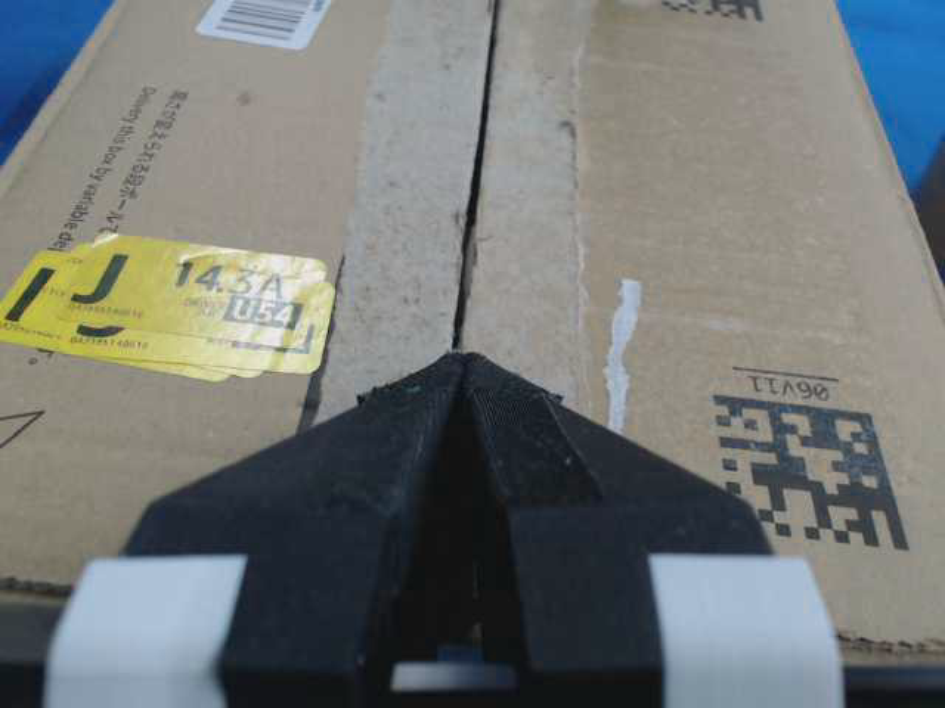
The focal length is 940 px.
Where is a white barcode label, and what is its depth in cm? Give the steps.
Location: (273, 22)
Edges: (200, 25), (318, 25)
Size in pixels = 318 - 200 = 118 px
Physical size ≈ 2.9 cm
Depth = focal length * physical size / size in pixels = 940 * 2.9 / 118 = 23.1 cm
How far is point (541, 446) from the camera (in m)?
0.100
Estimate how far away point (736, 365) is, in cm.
18.1
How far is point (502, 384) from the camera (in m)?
0.135
